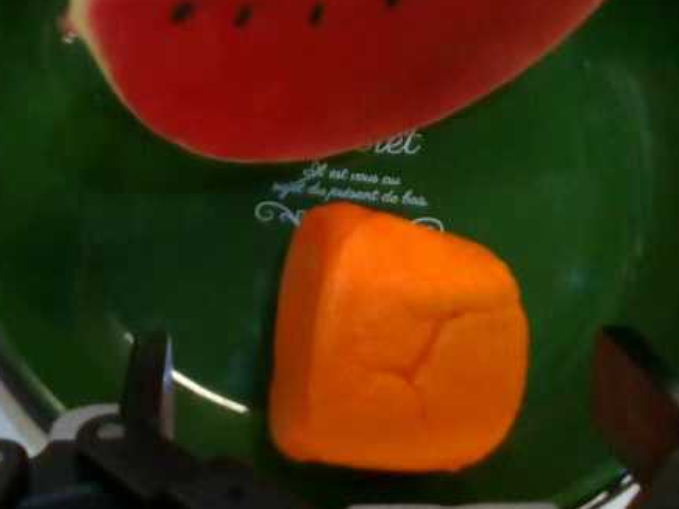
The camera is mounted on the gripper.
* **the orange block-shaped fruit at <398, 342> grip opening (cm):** 6.1
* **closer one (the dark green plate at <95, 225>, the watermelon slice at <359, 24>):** watermelon slice
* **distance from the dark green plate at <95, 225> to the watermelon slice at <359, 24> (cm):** 9.4
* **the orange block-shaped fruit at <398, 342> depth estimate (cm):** 20.7
